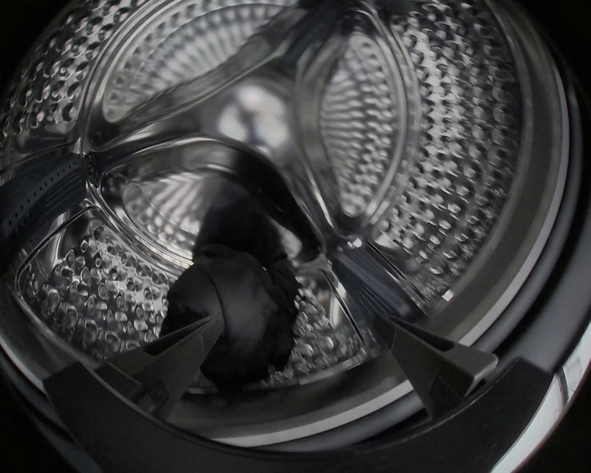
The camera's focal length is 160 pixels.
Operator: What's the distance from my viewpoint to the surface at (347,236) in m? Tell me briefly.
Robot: Approximately 0.261 metres.
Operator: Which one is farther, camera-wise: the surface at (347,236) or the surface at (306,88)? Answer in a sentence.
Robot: The surface at (347,236) is deeper.
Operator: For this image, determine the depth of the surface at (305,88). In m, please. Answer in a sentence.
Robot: Its depth is about 0.126 metres.
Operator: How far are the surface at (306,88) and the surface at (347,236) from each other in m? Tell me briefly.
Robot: Estimated: 0.215 metres.
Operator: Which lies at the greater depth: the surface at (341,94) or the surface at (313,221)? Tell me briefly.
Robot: The surface at (313,221).
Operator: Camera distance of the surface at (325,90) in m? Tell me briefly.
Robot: Close to 0.135 metres.
